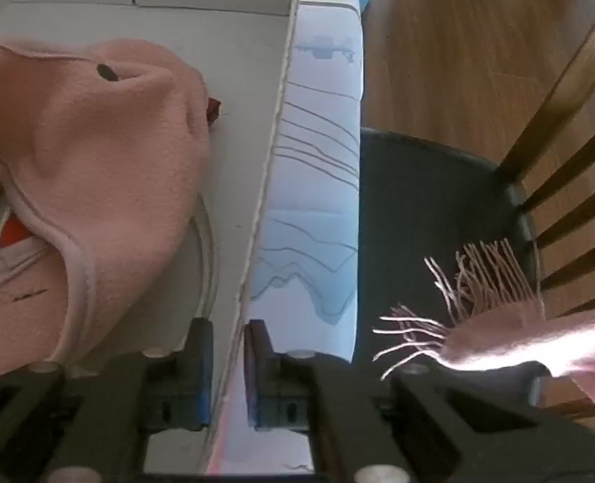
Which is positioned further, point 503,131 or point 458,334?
point 503,131

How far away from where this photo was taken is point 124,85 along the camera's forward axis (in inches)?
8.24

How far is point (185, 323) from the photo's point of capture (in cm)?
23.1

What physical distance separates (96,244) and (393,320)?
0.44 meters

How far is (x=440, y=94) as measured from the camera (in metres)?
1.22

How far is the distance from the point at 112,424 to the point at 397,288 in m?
0.53

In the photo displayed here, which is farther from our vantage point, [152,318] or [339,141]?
[339,141]

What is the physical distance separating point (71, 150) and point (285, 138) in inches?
4.30

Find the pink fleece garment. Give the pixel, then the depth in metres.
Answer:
(17, 178), 0.191 metres

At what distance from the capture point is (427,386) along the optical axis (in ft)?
0.27

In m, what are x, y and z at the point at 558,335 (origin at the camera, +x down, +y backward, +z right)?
(0.085, -0.417, 0.232)

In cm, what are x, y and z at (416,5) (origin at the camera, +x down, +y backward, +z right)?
(-65.2, -133.5, 35.1)

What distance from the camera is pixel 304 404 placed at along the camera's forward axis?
0.309 ft

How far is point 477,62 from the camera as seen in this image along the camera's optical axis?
127.0cm

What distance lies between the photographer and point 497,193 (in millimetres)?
634

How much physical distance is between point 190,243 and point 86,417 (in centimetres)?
17.8

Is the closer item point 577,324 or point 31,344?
point 31,344

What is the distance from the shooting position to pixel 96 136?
201 millimetres
